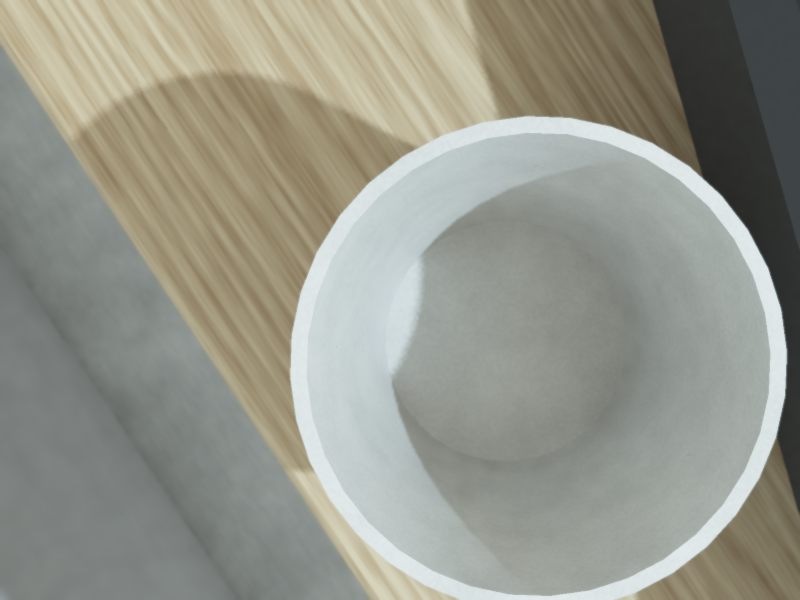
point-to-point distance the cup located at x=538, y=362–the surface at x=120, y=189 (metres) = 0.11
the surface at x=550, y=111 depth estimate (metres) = 0.40
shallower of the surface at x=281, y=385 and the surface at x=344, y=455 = surface at x=344, y=455
